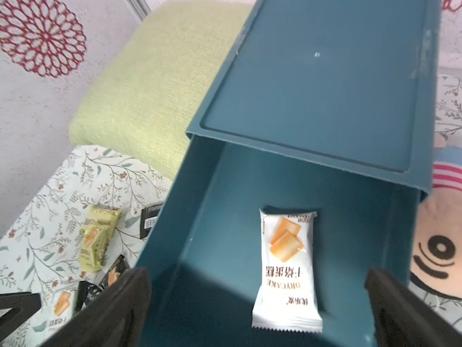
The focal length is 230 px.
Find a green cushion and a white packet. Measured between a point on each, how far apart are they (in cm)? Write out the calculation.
Green cushion: pixel (139, 105), depth ≈ 38.7 cm
White packet: pixel (286, 306), depth ≈ 18.2 cm
Offset across the image ≈ 28.3 cm
Depth offset = 38.7 - 18.2 = 20.5 cm
Distance = sqrt(offset across the image^2 + depth offset^2) = sqrt(28.3^2 + 20.5^2) = 34.9 cm
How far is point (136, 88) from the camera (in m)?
0.40
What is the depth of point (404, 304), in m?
0.07
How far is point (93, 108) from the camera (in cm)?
44.5
